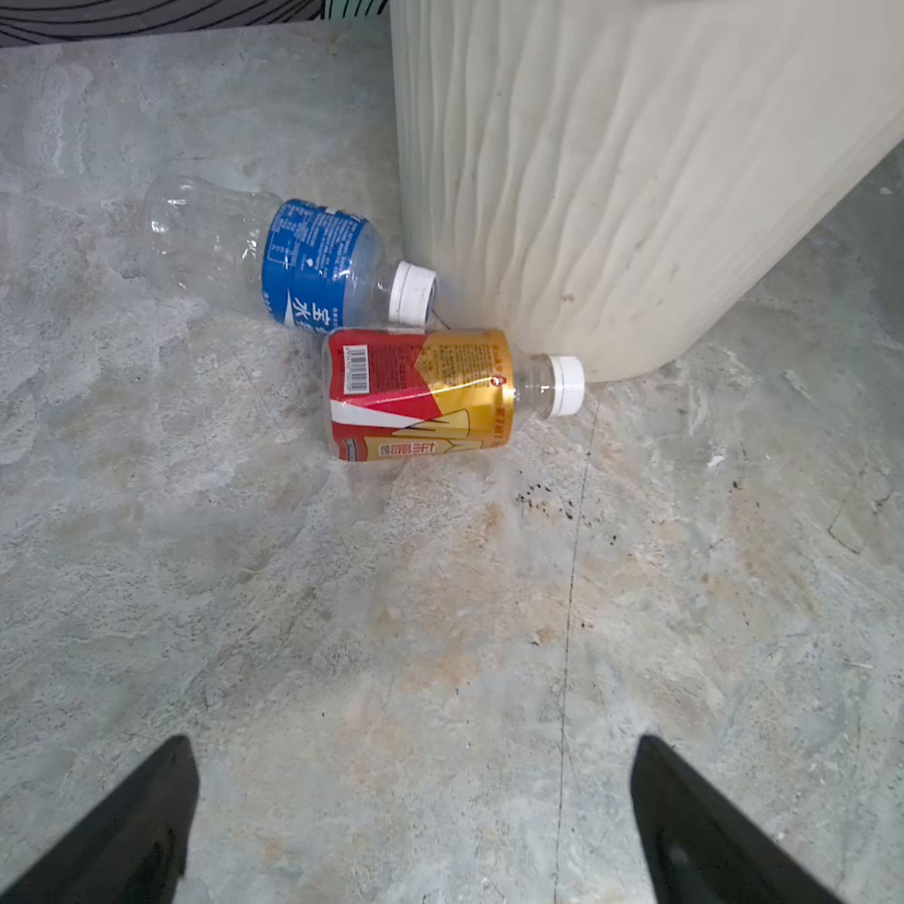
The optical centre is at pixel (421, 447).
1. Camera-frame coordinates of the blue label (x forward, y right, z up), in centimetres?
(26.0, -5.2, 10.9)
